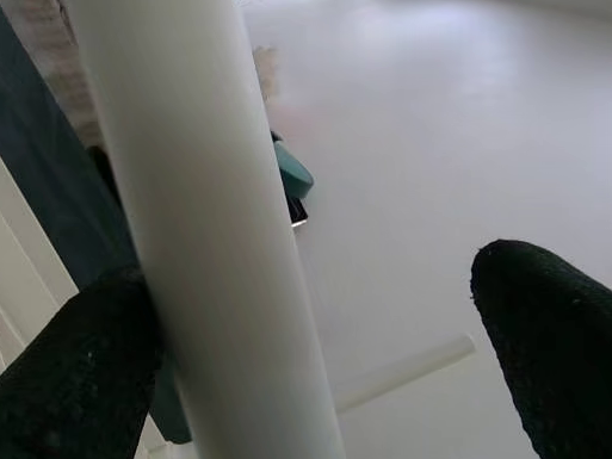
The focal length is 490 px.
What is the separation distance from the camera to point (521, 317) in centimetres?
8.2

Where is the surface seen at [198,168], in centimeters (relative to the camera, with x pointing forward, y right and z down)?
(7.8, -1.7, -1.0)

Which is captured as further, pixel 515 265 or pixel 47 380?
pixel 515 265

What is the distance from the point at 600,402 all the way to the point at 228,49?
7.4cm

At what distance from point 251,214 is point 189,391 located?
0.037 metres

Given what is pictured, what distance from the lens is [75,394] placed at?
6.2 centimetres

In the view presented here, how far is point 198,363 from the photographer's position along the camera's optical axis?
0.087 metres

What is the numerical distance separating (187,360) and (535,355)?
0.059 metres

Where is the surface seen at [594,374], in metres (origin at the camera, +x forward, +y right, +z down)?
(0.065, 0.038, 0.019)

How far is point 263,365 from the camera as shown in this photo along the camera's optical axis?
0.087 metres

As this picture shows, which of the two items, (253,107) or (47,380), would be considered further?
(253,107)

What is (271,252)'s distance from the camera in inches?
3.35

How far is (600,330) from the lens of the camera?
0.067 meters

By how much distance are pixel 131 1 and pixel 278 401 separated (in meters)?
0.070

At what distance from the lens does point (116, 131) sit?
0.257ft

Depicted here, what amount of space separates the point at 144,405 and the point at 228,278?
0.025m

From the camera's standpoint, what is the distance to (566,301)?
75mm

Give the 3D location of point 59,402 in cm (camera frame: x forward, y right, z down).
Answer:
(6.0, -3.1, 2.2)

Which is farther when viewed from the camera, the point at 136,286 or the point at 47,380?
the point at 136,286

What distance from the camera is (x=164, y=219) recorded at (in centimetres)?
8.1
